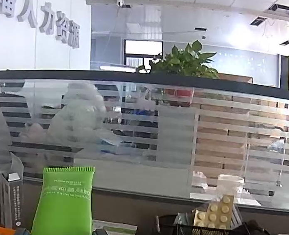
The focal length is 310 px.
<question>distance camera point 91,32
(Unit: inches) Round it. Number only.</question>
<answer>199</answer>
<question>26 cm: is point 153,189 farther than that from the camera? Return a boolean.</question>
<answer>True</answer>
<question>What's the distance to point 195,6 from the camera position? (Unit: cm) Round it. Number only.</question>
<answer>483</answer>
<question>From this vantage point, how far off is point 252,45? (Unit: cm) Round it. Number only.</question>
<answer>515</answer>
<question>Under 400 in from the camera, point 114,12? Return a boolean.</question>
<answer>True</answer>
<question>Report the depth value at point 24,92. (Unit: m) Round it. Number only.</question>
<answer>0.57</answer>
